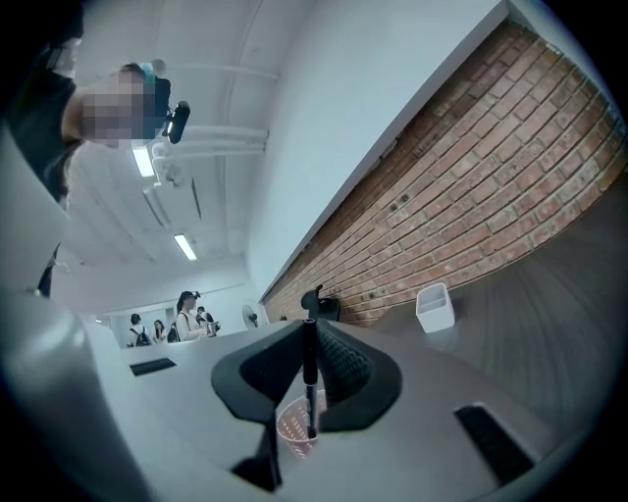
[INFO] point [445, 225] camera distance: 18.9 in
[INFO] range to point [247, 299]: 163.0 in
[INFO] 3D distance between point [247, 299] and point [445, 225]: 187.5 in
[INFO] point [416, 262] compared to point [293, 235], nearer: Point [416, 262]
[INFO] point [285, 125] range from camera: 43.8 in
